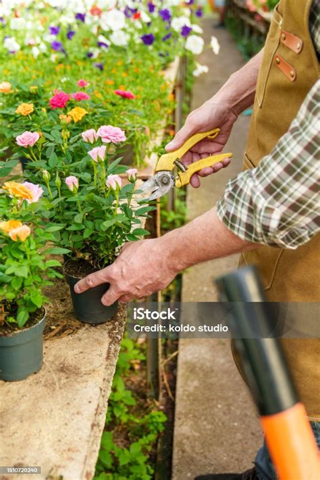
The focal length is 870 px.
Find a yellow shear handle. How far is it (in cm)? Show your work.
Location: (183, 150)
Edges: (155, 169), (219, 128)
Size in pixels = √((219 - 155)² + (169 - 128)²) = 76 px
Physical size ≈ 13.6 cm
Distance = focal length · physical size / size in pixels = 870 · 13.6 / 76 = 155.7 cm
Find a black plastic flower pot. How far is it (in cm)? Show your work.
Location: (90, 302)
Edges: (63, 268), (107, 321)
Size in pixels = √((107 - 63)² + (321 - 268)²) = 69 px
Physical size ≈ 10.9 cm
Distance = focal length · physical size / size in pixels = 870 · 10.9 / 69 = 137.4 cm
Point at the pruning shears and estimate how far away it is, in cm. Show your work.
Location: (183, 171)
Edges: (142, 193), (219, 130)
Size in pixels = √((219 - 142)² + (193 - 130)²) = 99 px
Physical size ≈ 17.7 cm
Distance = focal length · physical size / size in pixels = 870 · 17.7 / 99 = 155.5 cm
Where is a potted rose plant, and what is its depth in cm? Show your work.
Location: (91, 210)
Edges: (88, 129), (95, 323)
Size in pixels = √((95 - 88)² + (323 - 129)²) = 194 px
Physical size ≈ 31.7 cm
Distance = focal length · physical size / size in pixels = 870 · 31.7 / 194 = 142.2 cm
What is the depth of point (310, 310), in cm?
138.9
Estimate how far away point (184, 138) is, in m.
1.580
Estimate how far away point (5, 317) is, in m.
1.285
